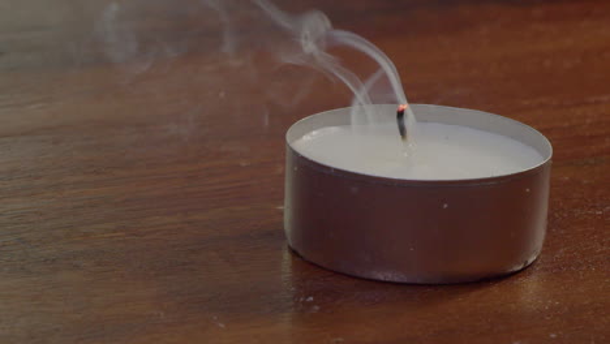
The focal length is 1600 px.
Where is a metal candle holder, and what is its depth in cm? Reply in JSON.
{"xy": [417, 211], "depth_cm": 22.2}
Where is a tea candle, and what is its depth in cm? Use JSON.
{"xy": [422, 151], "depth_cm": 24.5}
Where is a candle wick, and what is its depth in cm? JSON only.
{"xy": [402, 121], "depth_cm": 24.3}
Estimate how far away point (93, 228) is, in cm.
24.6
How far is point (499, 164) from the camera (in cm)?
24.2
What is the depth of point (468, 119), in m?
0.256
